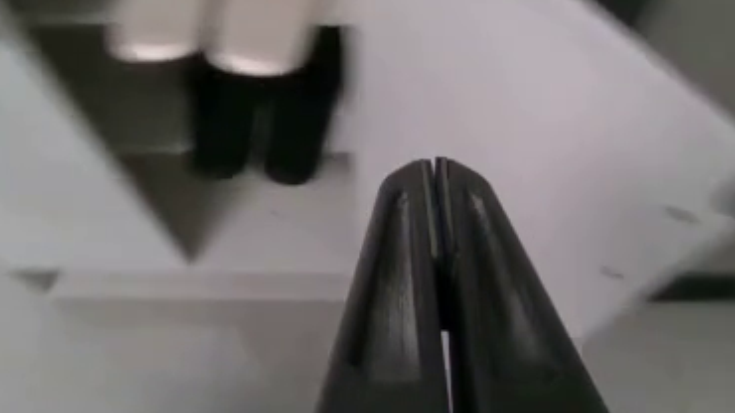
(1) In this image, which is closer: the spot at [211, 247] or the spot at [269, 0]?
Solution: spot at [269, 0]
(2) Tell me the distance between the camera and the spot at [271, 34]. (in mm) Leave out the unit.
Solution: 544
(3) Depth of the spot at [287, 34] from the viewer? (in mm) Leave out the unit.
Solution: 545
